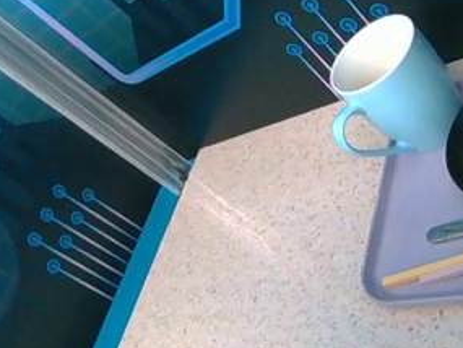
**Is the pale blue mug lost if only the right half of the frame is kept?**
no

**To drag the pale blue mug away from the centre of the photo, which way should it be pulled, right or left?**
right

